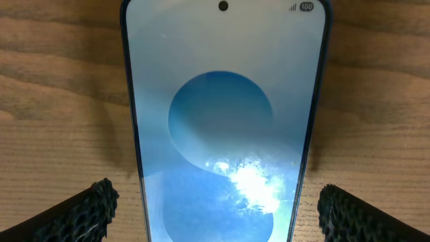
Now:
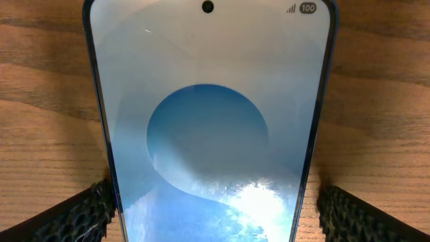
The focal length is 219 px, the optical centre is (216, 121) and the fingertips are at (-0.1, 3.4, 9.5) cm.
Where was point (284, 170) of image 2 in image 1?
[286, 148]
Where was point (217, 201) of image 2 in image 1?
[228, 177]
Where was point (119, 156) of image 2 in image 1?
[144, 136]
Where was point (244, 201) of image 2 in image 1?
[251, 177]
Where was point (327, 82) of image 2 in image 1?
[324, 71]
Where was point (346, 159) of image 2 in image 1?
[342, 141]
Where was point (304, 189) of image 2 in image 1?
[304, 167]
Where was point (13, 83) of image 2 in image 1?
[56, 71]
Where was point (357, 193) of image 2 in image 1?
[353, 173]
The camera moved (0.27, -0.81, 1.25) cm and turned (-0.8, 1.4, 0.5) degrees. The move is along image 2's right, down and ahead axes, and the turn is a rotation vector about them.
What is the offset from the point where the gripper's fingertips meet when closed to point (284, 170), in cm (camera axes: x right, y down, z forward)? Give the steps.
In image 1: (286, 148)
Lens distortion: small
Corrected for the turn = (286, 148) rotated by (0.8, -1.4, -0.5) degrees = (280, 144)
Disparity in y = 144 - 170 = -26 px
Pixels from centre = 144 - 121 = 23 px
Depth = (focal length × move down - pixels from centre × move ahead) / disparity = (219 × (-0.81) - 23 × 1.25) / (-26) = (-177.39 - 28.75) / (-26) = -206.14 / (-26) = 7.9 cm
Right of the camera = (x - centre x) × depth / focal length = (284 - 216) × 7.9 / 219 = 2.5 cm
Down from the camera = (y - centre y) × depth / focal length = (170 - 121) × 7.9 / 219 = 1.8 cm
From the fingertips = (right, down, depth) - fingertips = (2.5, 1.8, 7.9) - (-0.1, 3.4, 9.5) = (2.6, -1.6, -1.6) cm
Would closing now pinch that exact spot? no
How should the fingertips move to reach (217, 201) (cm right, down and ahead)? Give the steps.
In image 1: (228, 177)
Lens distortion: small
Corrected for the turn = (228, 177) rotated by (0.8, -1.4, -0.5) degrees = (223, 174)
Disparity in y = 174 - 201 = -27 px
Pixels from centre = 174 - 121 = 53 px
Depth = (focal length × move down - pixels from centre × move ahead) / disparity = (219 × (-0.81) - 53 × 1.25) / (-27) = (-177.39 - 66.25) / (-27) = -243.64 / (-27) = 9.0 cm
Right of the camera = (x - centre x) × depth / focal length = (217 - 216) × 9.0 / 219 = 0.0 cm
Down from the camera = (y - centre y) × depth / focal length = (201 - 121) × 9.0 / 219 = 3.3 cm
From the fingertips = (right, down, depth) - fingertips = (0.0, 3.3, 9.0) - (-0.1, 3.4, 9.5) = (0.1, -0.1, -0.5) cm
Would closing now pinch that exact spot? yes
